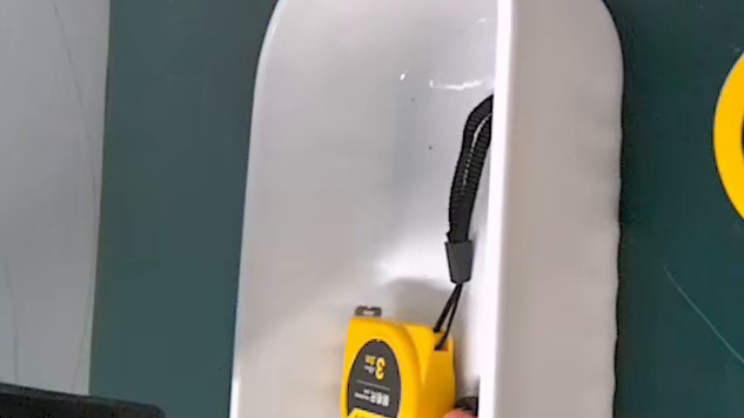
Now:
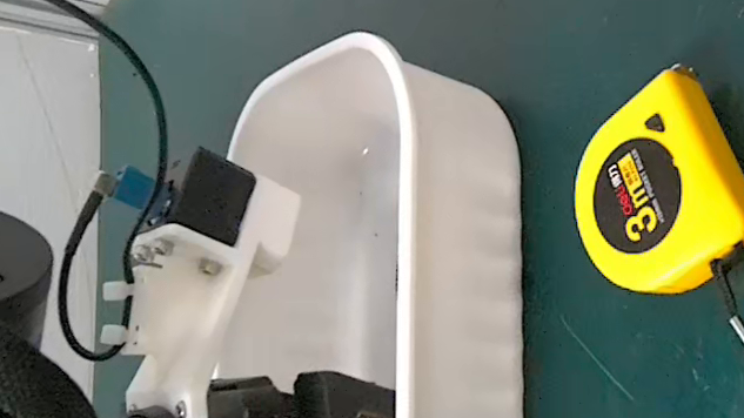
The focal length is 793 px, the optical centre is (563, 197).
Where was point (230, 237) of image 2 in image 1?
moved
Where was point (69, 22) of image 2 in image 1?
out of view
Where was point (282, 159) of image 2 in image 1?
[328, 56]
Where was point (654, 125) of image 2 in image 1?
out of view
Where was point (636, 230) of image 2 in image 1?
out of view
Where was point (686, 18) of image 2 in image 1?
out of view
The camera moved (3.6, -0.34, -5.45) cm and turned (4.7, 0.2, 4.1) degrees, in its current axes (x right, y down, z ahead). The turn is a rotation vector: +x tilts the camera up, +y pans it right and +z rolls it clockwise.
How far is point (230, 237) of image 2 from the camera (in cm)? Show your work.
Same point in image 1: it moved, so can't triangulate
Estimated depth ≈ 29.9 cm
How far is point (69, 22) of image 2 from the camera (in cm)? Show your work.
Same point in image 1: out of view, so can't triangulate
Estimated depth ≈ 79.7 cm
